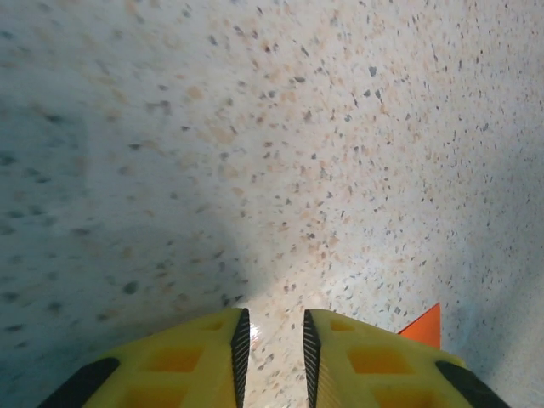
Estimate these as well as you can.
the point at (452, 184) depth from viewpoint (m) = 0.17
dist the point at (206, 33) to the point at (437, 253) (m) = 0.15
distance the point at (3, 297) to the point at (451, 167) (m) = 0.18
